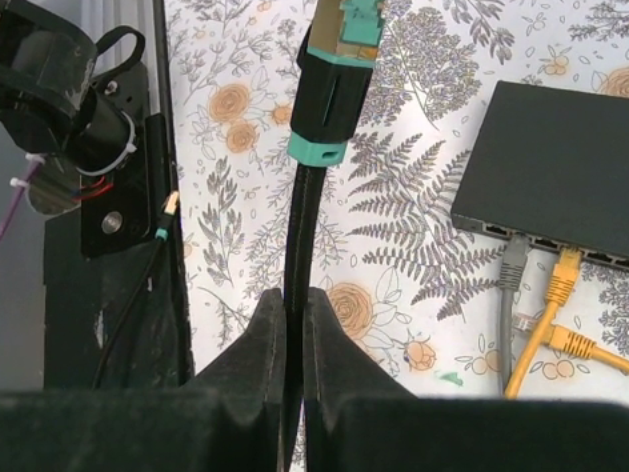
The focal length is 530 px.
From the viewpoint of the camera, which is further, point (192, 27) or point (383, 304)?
point (192, 27)

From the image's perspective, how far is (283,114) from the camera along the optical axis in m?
0.427

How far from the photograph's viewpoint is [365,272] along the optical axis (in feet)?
1.158

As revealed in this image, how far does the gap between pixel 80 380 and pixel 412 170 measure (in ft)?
0.962

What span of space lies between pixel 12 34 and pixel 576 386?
410 millimetres

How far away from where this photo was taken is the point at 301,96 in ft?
0.335

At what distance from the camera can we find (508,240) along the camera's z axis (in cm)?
33.0

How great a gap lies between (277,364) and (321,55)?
0.057m

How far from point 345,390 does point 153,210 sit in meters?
0.377

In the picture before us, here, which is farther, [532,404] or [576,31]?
[576,31]

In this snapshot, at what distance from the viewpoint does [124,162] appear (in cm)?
45.0

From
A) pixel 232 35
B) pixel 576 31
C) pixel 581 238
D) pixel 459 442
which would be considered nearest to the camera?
pixel 459 442

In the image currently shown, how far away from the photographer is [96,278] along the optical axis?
16.74 inches

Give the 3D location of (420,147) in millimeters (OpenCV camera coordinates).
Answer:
(76, -63, 375)

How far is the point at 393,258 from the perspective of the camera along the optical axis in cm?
35.1

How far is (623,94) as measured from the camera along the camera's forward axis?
343 mm

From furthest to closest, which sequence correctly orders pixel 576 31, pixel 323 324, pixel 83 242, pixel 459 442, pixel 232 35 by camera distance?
pixel 232 35 > pixel 83 242 > pixel 576 31 > pixel 323 324 > pixel 459 442

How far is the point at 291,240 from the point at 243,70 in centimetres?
37.7

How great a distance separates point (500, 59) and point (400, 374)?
0.236 metres

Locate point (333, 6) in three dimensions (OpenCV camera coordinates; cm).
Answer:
(0.3, -4.1, 9.4)

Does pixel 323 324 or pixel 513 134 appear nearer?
pixel 323 324

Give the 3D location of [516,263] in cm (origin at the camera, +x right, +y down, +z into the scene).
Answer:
(11.8, 1.6, 30.7)

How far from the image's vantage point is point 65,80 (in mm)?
357
